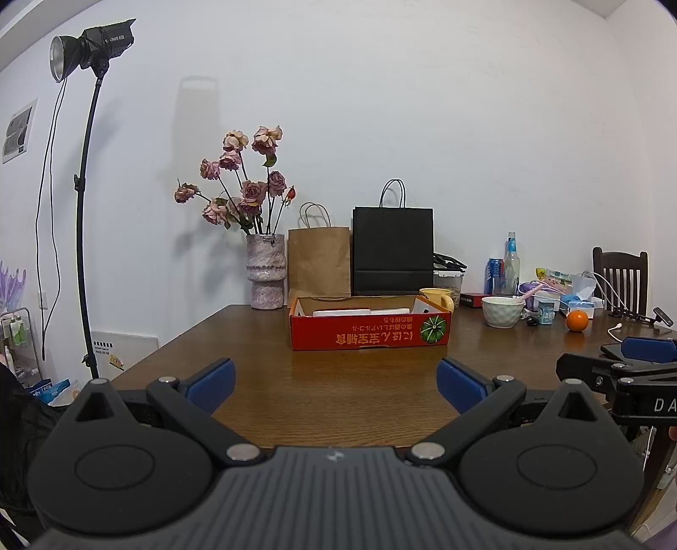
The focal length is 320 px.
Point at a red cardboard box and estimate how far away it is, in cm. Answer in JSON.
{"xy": [426, 325], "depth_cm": 62.0}
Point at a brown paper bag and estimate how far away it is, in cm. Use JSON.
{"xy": [318, 251], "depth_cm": 103.1}
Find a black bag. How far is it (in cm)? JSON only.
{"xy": [391, 257], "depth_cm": 97.8}
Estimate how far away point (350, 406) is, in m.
0.396
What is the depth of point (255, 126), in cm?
103.4
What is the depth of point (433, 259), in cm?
97.7
